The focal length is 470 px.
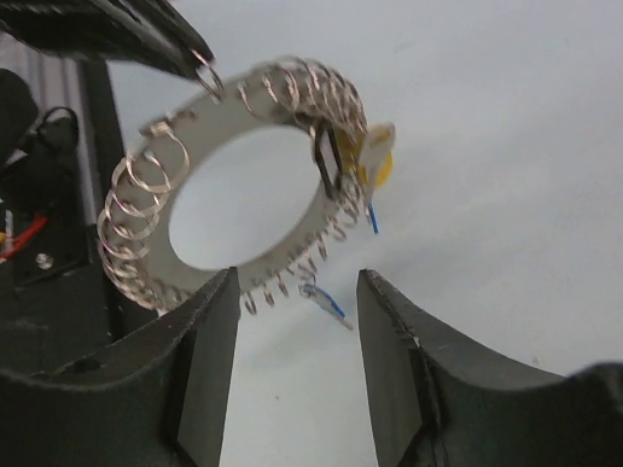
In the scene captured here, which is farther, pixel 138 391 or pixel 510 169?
pixel 510 169

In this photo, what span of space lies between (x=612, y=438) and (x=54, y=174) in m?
0.49

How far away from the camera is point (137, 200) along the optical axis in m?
0.18

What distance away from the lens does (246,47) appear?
0.54 metres

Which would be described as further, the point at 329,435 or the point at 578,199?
the point at 578,199

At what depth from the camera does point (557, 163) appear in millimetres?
402

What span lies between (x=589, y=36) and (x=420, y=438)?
20.73 inches

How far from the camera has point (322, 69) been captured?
208 mm

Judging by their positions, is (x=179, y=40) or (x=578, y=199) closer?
(x=179, y=40)

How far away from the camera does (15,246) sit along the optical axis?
43.4 centimetres

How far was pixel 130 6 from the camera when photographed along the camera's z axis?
15.5 centimetres

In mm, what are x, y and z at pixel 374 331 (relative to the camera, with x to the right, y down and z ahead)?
(15, 23, 112)

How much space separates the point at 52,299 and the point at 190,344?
1.256 feet

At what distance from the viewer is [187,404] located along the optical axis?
82mm

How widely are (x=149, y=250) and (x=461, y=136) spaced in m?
0.33

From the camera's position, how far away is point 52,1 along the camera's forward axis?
16.4 centimetres

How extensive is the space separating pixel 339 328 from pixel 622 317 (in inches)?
7.80

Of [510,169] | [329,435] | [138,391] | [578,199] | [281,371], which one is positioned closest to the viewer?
[138,391]

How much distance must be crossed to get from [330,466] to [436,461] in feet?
0.90

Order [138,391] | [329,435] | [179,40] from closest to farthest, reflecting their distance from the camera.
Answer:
[138,391] → [179,40] → [329,435]

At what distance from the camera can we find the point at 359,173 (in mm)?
241

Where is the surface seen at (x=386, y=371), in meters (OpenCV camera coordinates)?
(0.016, 0.029, 0.099)

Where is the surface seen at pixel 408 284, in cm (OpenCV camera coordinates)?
(7.5, 3.9, 36.8)
